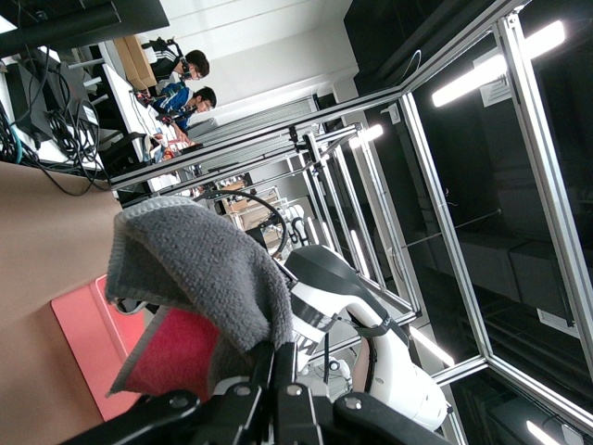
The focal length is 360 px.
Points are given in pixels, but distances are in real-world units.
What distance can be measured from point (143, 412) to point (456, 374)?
1710 mm

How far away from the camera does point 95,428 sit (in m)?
0.097

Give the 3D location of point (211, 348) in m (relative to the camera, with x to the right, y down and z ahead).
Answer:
(-0.041, 0.057, 0.167)

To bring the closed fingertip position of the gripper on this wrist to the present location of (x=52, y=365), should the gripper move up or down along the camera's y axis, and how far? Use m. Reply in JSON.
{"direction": "down", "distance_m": 0.209}

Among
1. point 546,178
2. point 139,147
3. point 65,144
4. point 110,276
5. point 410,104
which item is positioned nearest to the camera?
point 110,276

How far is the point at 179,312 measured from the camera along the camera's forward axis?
0.566 feet

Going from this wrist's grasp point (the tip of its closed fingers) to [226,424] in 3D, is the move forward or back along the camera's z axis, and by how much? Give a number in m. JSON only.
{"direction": "back", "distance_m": 0.070}

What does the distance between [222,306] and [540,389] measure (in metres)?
1.380

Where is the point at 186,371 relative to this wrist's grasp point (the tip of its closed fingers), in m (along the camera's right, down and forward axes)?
(-0.042, 0.005, 0.002)

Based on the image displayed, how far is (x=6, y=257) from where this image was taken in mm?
679

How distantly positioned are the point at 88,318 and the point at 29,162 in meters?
0.438

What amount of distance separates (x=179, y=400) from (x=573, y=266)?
1216 mm

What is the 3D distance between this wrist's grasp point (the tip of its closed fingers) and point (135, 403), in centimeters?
10.8

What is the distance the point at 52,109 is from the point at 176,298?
45.08 inches

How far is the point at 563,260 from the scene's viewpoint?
103.2 centimetres

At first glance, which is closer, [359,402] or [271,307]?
[359,402]

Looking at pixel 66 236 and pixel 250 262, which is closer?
pixel 250 262

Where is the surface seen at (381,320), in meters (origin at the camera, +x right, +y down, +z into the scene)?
(0.098, 0.113, 0.432)

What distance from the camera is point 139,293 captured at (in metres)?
0.161

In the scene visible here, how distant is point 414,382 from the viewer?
46.8cm

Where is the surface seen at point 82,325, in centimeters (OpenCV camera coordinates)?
(-47.7, 21.8, 78.0)

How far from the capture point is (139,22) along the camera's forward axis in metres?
0.977

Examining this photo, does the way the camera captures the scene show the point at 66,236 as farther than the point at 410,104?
No

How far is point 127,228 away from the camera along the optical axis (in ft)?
0.500

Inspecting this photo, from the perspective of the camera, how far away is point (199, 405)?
11.4 centimetres

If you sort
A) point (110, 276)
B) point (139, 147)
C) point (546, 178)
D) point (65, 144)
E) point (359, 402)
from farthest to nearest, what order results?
1. point (139, 147)
2. point (65, 144)
3. point (546, 178)
4. point (110, 276)
5. point (359, 402)

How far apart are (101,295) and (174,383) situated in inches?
29.43
